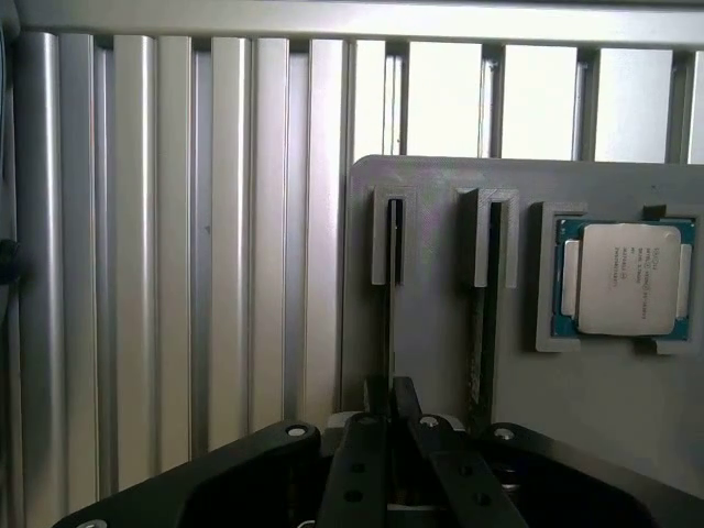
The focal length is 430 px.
- How far from the camera would you say the grey holder plate near (x=440, y=353) is? (Unit: inches)
- around 7.0 in
- Give me the width of the processor chip near (x=623, y=275), please. (Unit: inches)
- around 2.0 in
- camera to the ram near (x=393, y=275) distance pls
(Unit: inches)
- around 6.1 in
- Calculate the distance from the ram near (x=393, y=275) to the grey holder plate near (x=440, y=353). (Unit: inches)
- around 1.8 in
